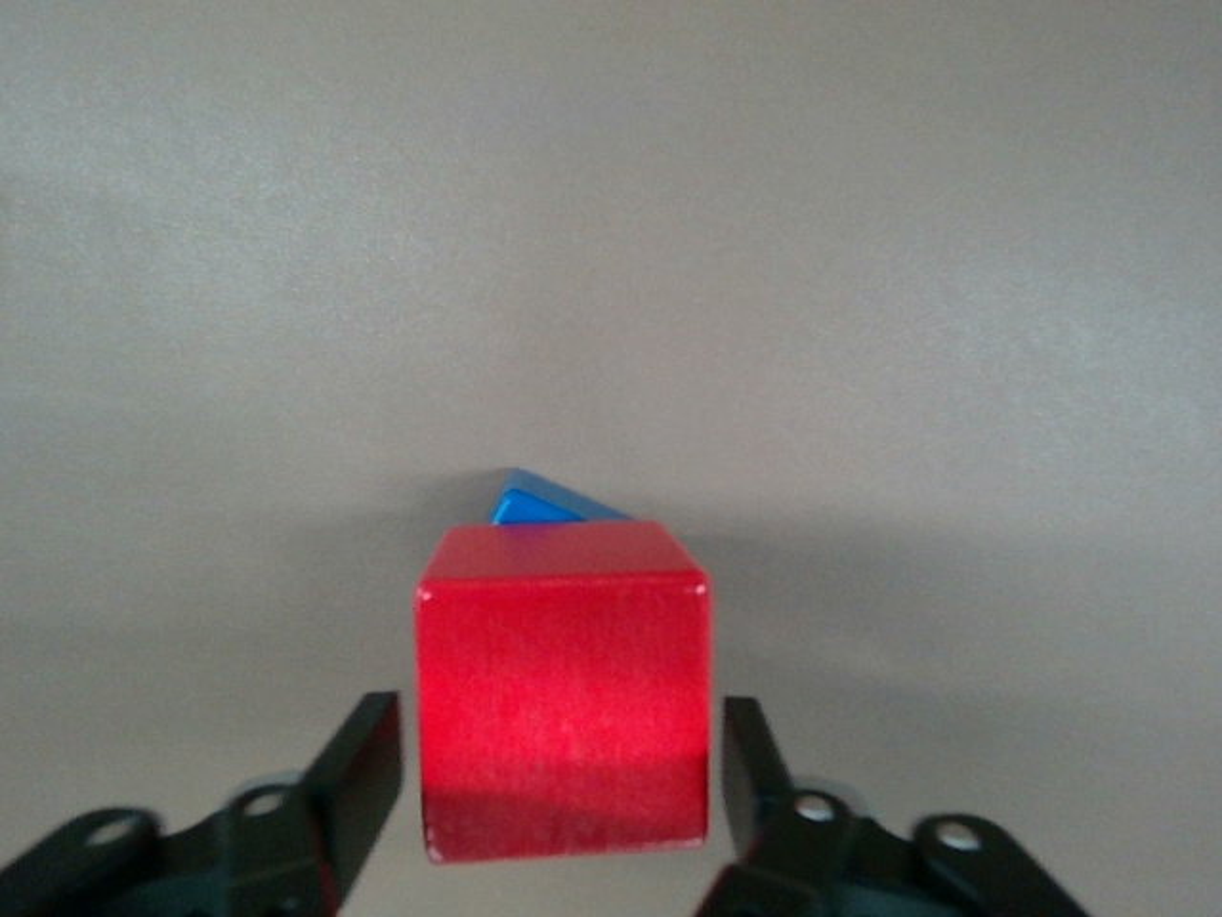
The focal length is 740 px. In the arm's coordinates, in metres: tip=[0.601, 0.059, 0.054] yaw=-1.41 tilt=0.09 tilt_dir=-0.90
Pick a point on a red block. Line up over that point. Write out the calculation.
Red block: pixel (564, 690)
Spot straight below the gripper: (567, 730)
Error right in the image ≈ -0.001 m
Error up in the image ≈ 0.024 m
Image right, in the arm's axes = (cos(yaw), sin(yaw)) = (cos(-1.41), sin(-1.41)) = (0.160, -0.987)
Image up, in the arm's axes = (-sin(yaw), cos(yaw)) = (0.987, 0.160)
Move = error right × image right + error up × image up = -0.001 × (0.160, -0.987) + 0.024 × (0.987, 0.160) = (0.024, 0.005) m
Target = tip + move = (0.601, 0.059) + (0.024, 0.005) = (0.625, 0.064) m
Distance to move = √(0.024² + 0.005²) = 0.025 m
Lined up before the move (within 0.02 m)? 0.025 ≥ 0.02, so no
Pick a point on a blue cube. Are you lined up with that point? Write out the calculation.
Blue cube: pixel (539, 505)
Spot straight below the gripper: (567, 730)
Error right in the image ≈ -0.005 m
Error up in the image ≈ 0.047 m
Image right, in the arm's axes = (cos(yaw), sin(yaw)) = (cos(-1.41), sin(-1.41)) = (0.160, -0.987)
Image up, in the arm's axes = (-sin(yaw), cos(yaw)) = (0.987, 0.160)
Move = error right × image right + error up × image up = -0.005 × (0.160, -0.987) + 0.047 × (0.987, 0.160) = (0.046, 0.012) m
Target = tip + move = (0.601, 0.059) + (0.046, 0.012) = (0.647, 0.071) m
Distance to move = √(0.046² + 0.012²) = 0.048 m
Lined up (within 0.02 m)? 0.048 ≥ 0.02, so no
